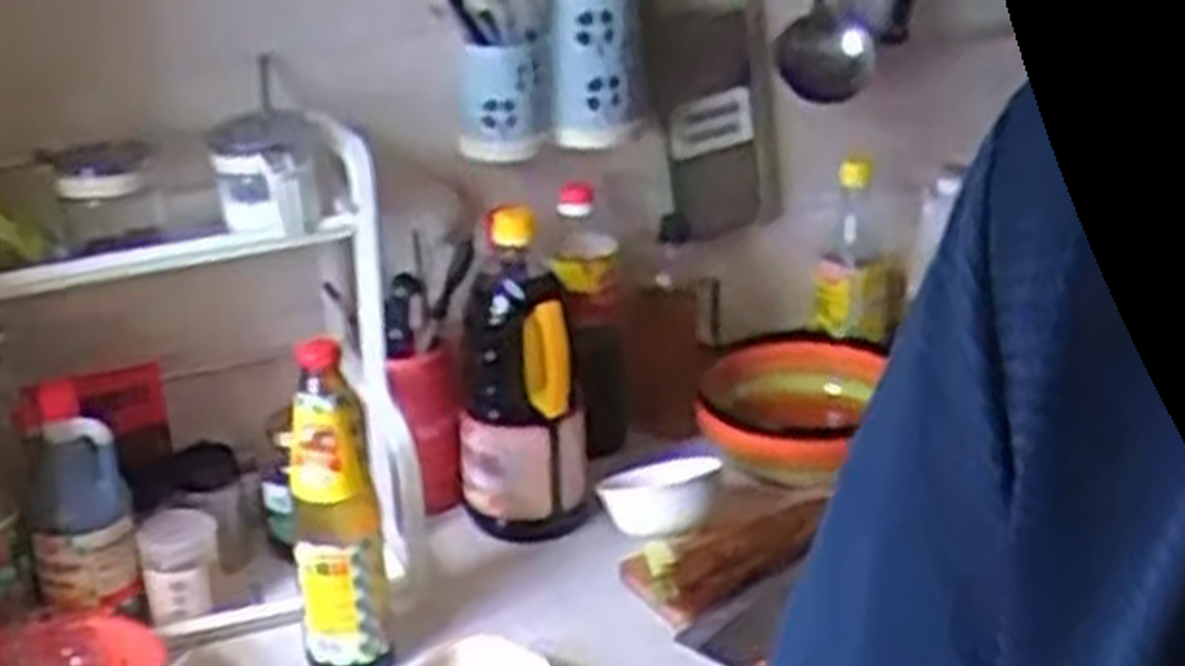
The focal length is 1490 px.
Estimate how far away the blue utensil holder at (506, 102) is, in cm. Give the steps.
Edge pixels: (501, 42), (501, 164)
True span ≈ 10.7 cm
Apparent span = 164 - 42 = 122 px
Distance = focal length × true span / apparent span = 1490 × 10.7 / 122 = 130.7 cm
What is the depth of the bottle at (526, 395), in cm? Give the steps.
Edge pixels: (511, 205), (528, 542)
True span ≈ 30.2 cm
Apparent span = √((528 - 511)² + (542 - 205)²) = 337 px
Distance = focal length × true span / apparent span = 1490 × 30.2 / 337 = 133.5 cm
